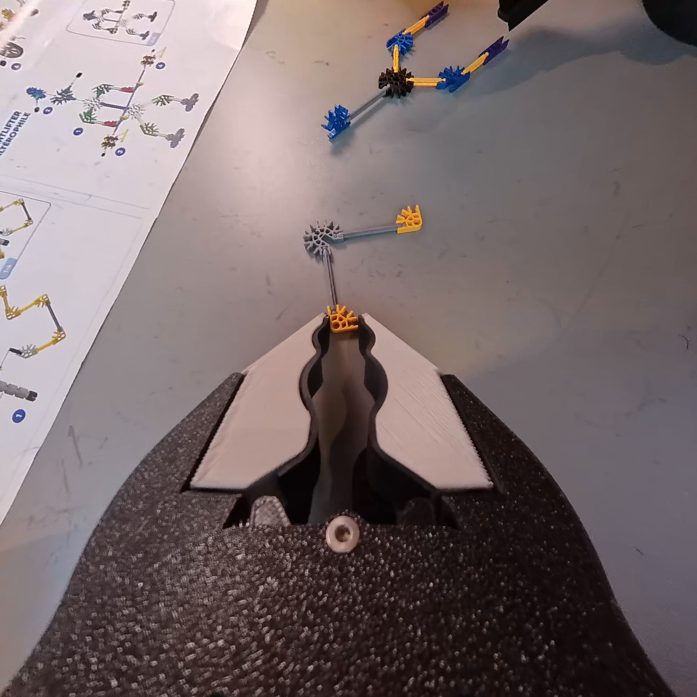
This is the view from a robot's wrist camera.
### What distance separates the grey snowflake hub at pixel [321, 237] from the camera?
16.8 cm

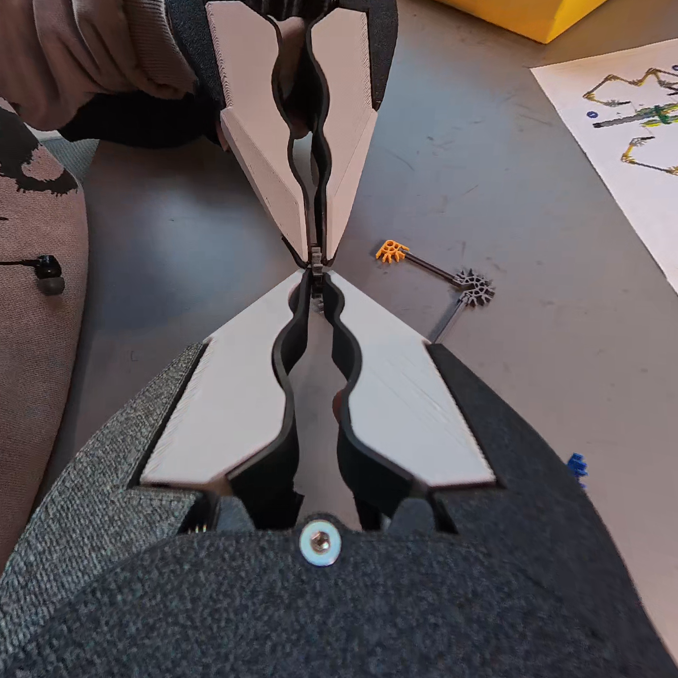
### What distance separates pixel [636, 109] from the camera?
24.2 cm

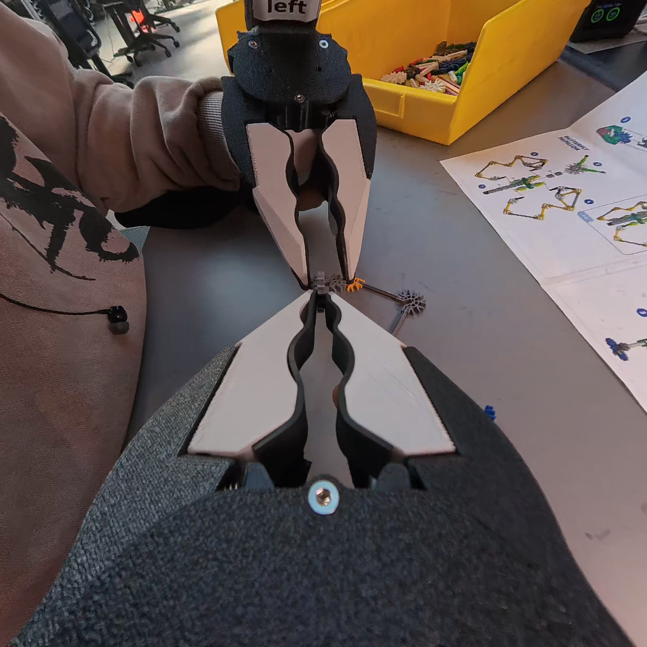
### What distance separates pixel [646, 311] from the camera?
18.5 cm

